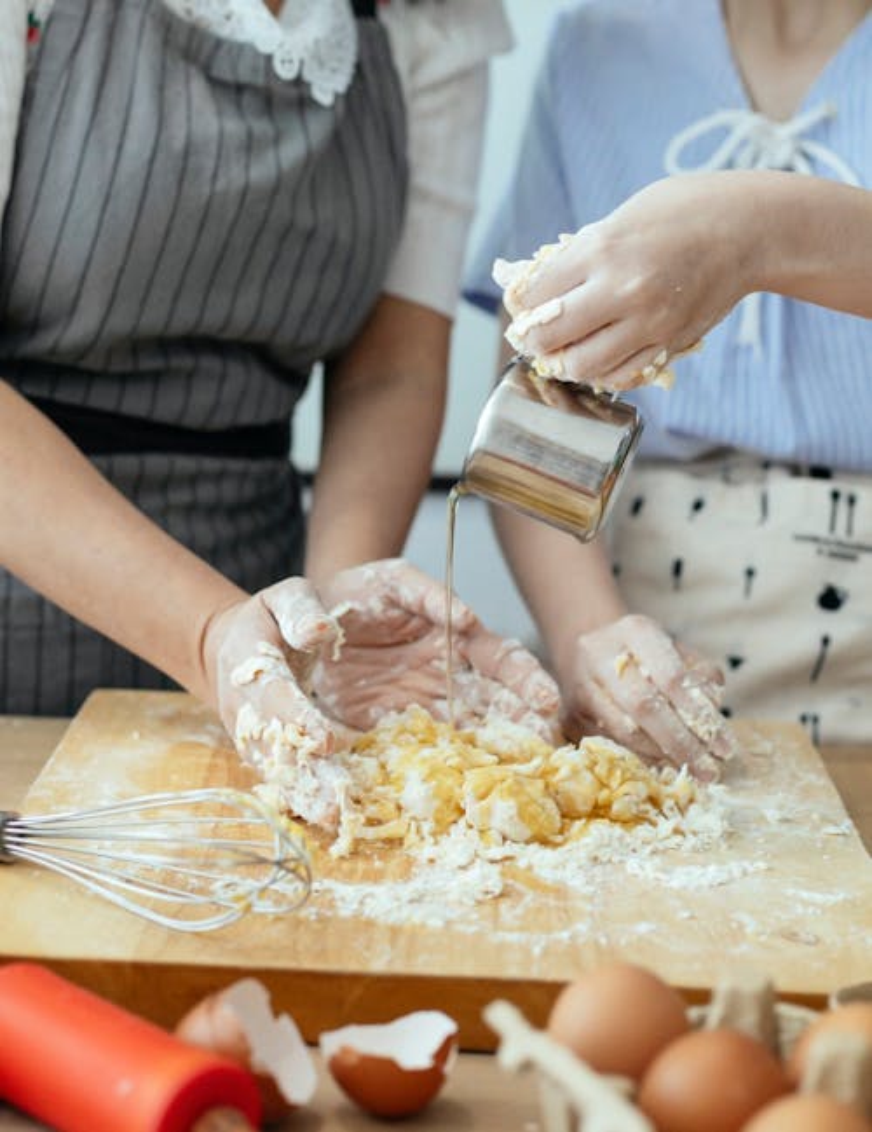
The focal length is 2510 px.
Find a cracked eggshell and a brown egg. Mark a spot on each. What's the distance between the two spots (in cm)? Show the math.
Cracked eggshell: at (255, 1043), depth ≈ 95.9 cm
Brown egg: at (618, 1019), depth ≈ 91.4 cm
Gap across the image ≈ 13.6 cm
Depth gap = 95.9 - 91.4 = 4.5 cm
Straight-line distance = √(gap across the image² + depth gap²) = √(13.6² + 4.5²) = 14.3 cm
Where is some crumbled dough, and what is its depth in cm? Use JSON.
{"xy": [492, 784], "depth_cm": 125.7}
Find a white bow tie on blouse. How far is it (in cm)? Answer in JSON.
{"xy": [759, 154], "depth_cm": 152.3}
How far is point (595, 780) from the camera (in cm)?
128.7
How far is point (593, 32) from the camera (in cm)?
158.5
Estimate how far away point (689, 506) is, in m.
1.552
